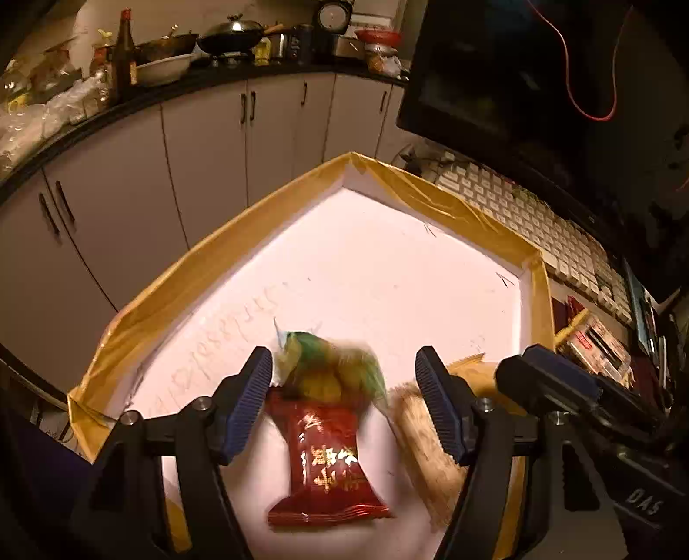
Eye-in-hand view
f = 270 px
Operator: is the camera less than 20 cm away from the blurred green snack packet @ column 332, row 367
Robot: Yep.
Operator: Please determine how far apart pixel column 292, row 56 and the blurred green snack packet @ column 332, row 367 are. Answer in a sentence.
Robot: That's roughly 164.9 cm.
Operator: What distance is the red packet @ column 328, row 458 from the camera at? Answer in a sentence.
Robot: It's 9.1 cm away.
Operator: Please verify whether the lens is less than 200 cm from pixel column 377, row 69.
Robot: Yep.
